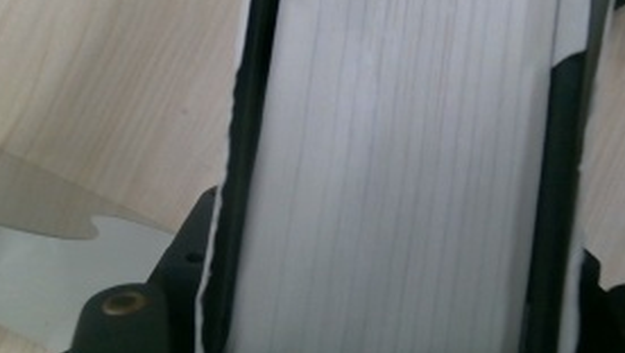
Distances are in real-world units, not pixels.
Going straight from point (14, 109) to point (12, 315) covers 116 millimeters.
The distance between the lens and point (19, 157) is 278 millimeters.
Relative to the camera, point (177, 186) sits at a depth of 271 millimeters.
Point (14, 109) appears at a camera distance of 281 millimeters.
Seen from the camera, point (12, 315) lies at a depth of 267 millimeters.
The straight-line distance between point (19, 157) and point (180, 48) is 111 millimeters.
